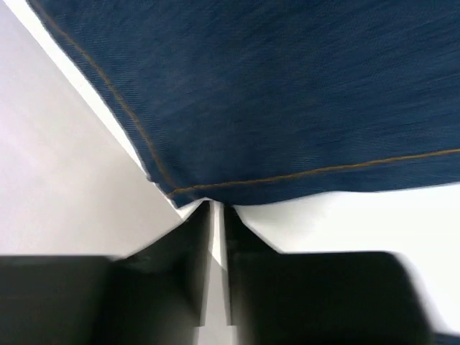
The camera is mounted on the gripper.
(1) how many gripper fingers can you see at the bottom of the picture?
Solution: two
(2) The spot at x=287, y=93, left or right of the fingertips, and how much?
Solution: Taken left-right from the claw, the spot at x=287, y=93 is located 2.7 centimetres right.
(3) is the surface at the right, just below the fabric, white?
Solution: yes, it's white there.
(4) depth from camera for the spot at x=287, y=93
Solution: In this image, the depth of the spot at x=287, y=93 is roughly 10.0 centimetres.
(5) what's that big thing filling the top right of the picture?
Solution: a piece of dark blue denim-like fabric
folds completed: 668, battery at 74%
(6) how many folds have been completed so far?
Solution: 668 folds
